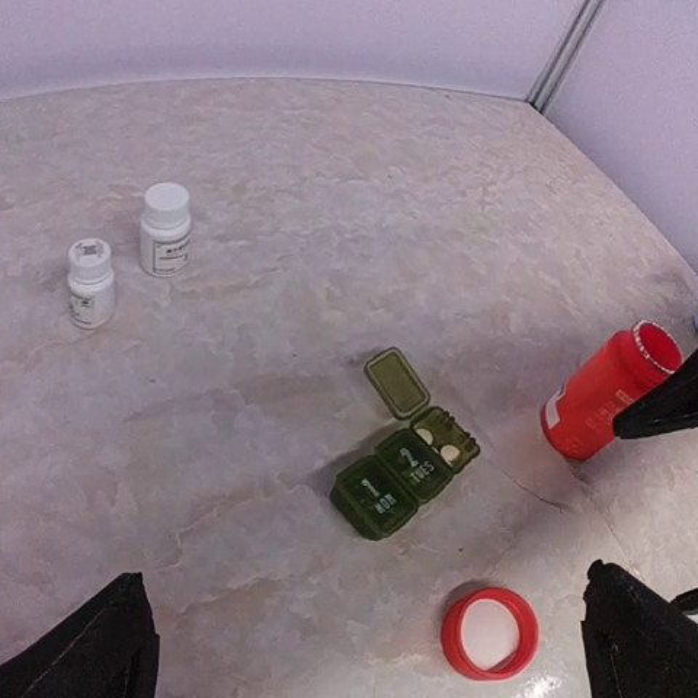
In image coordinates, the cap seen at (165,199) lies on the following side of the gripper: left.
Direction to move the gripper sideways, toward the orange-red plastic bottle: right.
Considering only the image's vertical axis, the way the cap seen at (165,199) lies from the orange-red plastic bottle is up.
